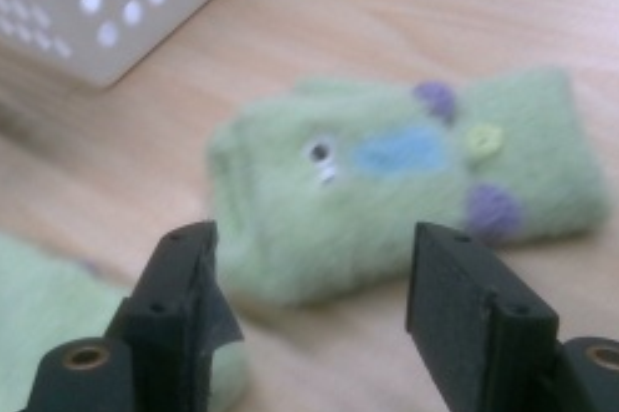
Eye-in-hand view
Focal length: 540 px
Given the location of the green plush toy at (350, 158), what camera-frame translation (left/right, up/down, forward/back) would bring the purple bobble at (495, 210) to it?
1) 36 mm left, 15 mm up, 11 mm forward 2) 36 mm right, 15 mm up, 11 mm forward
Answer: 1
For grasp planning: is the width of the purple bobble less than 30 mm?
1) Yes 2) No
Answer: 1
